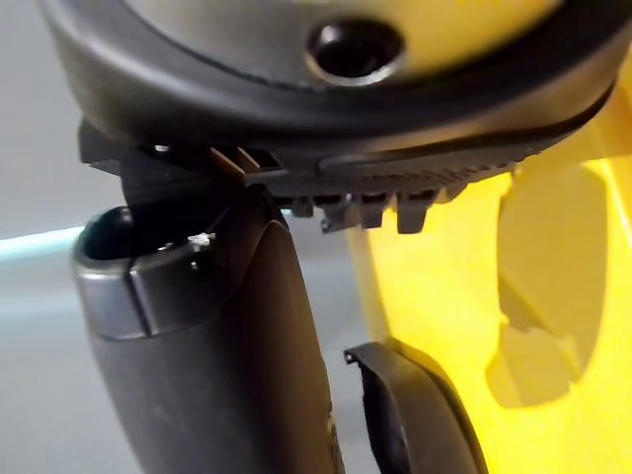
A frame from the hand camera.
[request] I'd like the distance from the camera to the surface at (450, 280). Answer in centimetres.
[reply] roughly 14.8 centimetres
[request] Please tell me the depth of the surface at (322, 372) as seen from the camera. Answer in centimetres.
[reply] roughly 9.0 centimetres
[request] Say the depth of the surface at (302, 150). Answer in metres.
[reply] roughly 0.062 metres
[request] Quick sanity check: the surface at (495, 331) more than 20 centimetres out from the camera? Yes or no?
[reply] no
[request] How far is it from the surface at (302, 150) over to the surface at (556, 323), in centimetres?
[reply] roughly 9.6 centimetres
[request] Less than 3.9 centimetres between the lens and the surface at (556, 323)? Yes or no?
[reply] no
